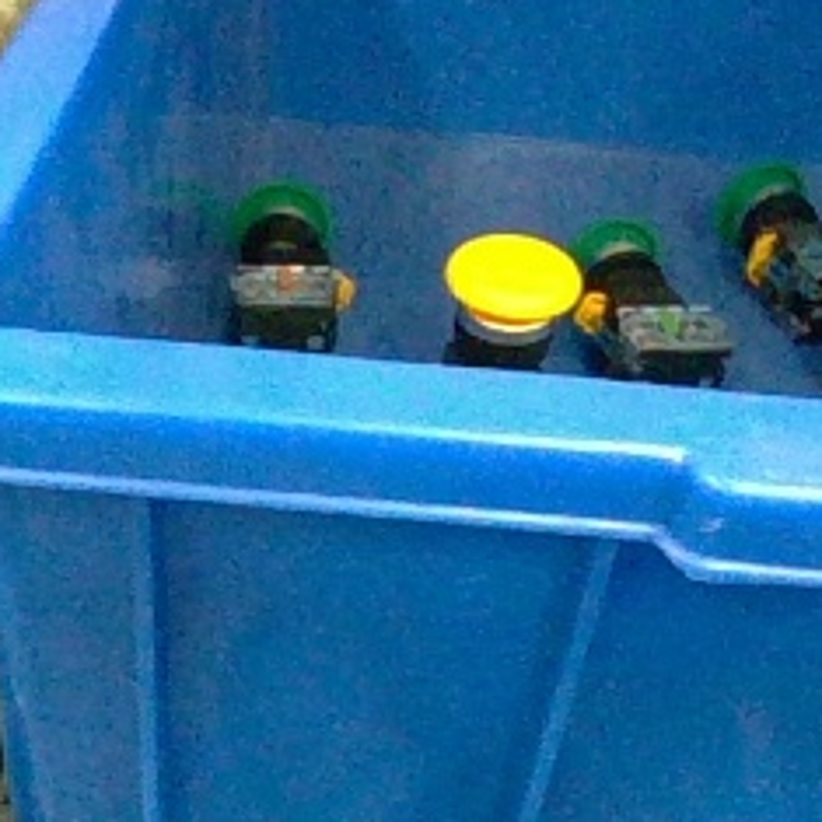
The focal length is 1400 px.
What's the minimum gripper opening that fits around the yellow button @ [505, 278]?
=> 4.1 cm.
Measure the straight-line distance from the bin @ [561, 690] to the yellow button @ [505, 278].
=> 23.5 cm.
